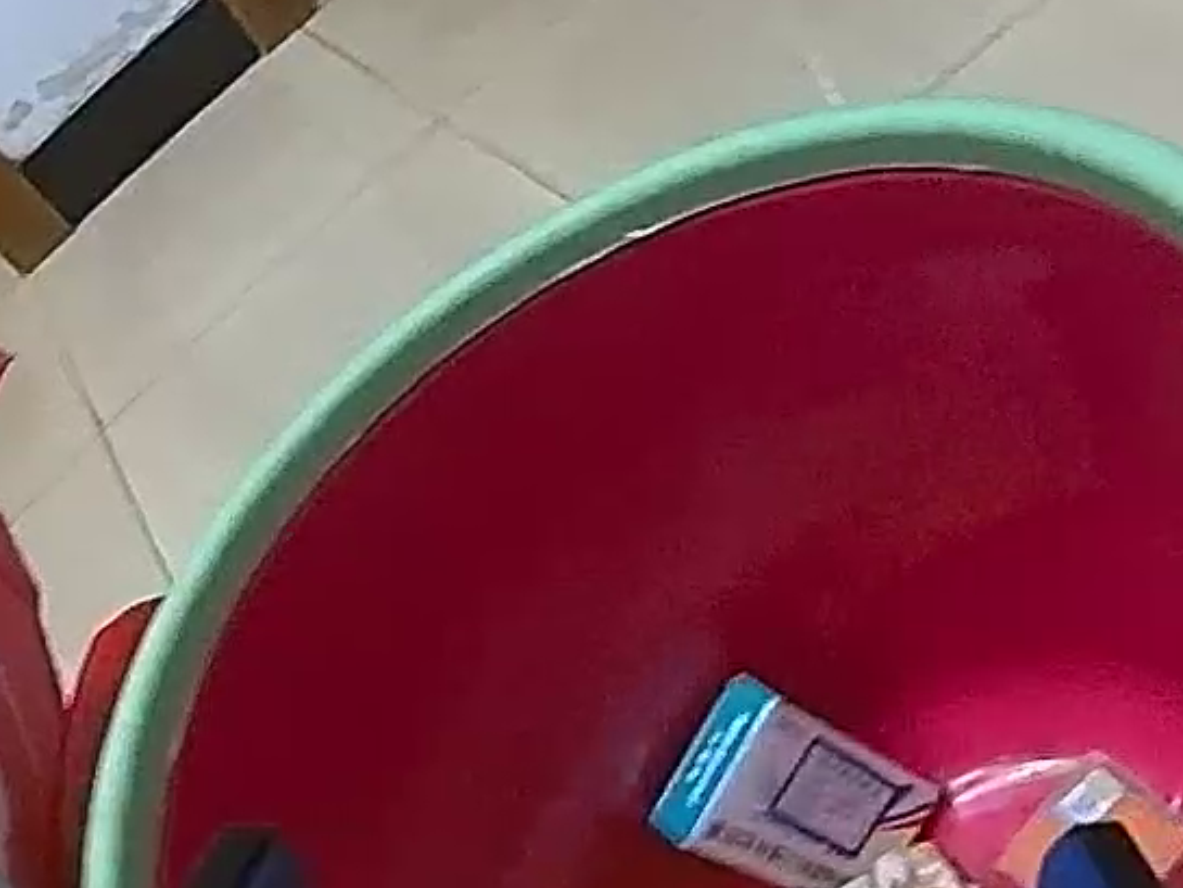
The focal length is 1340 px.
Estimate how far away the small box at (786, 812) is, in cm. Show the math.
Real size ≈ 5.2 cm
Endpoints: (747, 879), (834, 731)
Apparent size = √((834 - 747)² + (879 - 731)²) = 172 px
Depth = focal length · real size / apparent size = 1340 · 5.2 / 172 = 40.5 cm
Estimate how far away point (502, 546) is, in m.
0.318
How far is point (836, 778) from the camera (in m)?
0.393
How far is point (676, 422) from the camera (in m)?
0.314
